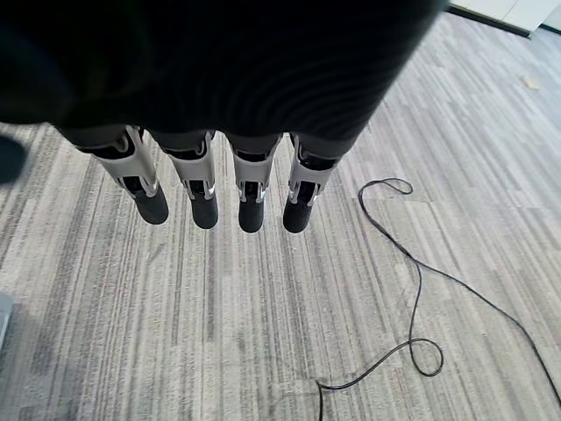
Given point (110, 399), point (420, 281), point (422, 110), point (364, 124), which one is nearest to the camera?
point (364, 124)

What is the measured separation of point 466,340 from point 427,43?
1.539m

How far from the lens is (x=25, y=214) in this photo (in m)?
0.555

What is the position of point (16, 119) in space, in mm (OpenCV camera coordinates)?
(-46, -19, 50)

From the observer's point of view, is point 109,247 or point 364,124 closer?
point 364,124

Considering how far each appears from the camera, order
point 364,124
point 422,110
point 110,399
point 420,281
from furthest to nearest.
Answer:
point 422,110, point 420,281, point 110,399, point 364,124

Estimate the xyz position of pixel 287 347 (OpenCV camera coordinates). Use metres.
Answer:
(0.040, 0.254, 0.573)

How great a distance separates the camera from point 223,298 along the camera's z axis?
1.908 ft

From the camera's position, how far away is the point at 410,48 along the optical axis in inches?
1.86

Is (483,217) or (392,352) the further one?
(483,217)

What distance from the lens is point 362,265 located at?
27.71 inches

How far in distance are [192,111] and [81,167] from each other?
0.715 m

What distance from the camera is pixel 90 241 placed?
55.7 cm

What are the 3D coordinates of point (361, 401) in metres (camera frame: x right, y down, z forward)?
(0.183, 0.344, 0.543)

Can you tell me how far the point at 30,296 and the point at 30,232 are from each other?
0.422 feet

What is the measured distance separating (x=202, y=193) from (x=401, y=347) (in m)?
0.648

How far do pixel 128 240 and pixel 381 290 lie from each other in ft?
1.945

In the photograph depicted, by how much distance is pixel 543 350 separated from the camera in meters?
0.684

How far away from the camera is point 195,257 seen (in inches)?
23.75

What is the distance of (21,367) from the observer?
1.466ft

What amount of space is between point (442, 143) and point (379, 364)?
85.6 centimetres

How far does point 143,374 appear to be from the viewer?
49.8 cm

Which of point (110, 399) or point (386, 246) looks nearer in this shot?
point (110, 399)
